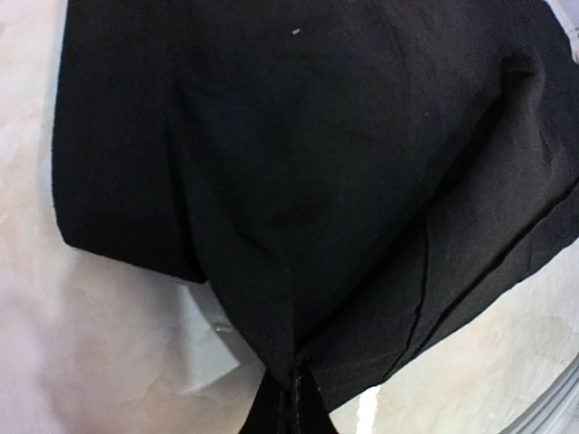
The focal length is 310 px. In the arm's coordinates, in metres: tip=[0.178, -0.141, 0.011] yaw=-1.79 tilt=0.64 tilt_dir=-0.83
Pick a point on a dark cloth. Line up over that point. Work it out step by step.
Dark cloth: at (298, 181)
Going straight down, the gripper lands at: (278, 361)
Gap right in the image ≈ 0.004 m
Gap up in the image ≈ 0.062 m
Image right, in the arm's axes = (cos(yaw), sin(yaw)) = (cos(-1.79), sin(-1.79)) = (-0.217, -0.976)
Image up, in the arm's axes = (-sin(yaw), cos(yaw)) = (0.976, -0.217)
Move = gap right * image right + gap up * image up = 0.004 * (-0.217, -0.976) + 0.062 * (0.976, -0.217) = (0.060, -0.017) m
Goal = tip + move = (0.178, -0.141) + (0.060, -0.017) = (0.238, -0.158) m
Distance to move = sqrt(0.060^2 + (-0.017)^2) = 0.062 m
Lined up before moving (within 0.02 m)? 0.062 >= 0.02, so no
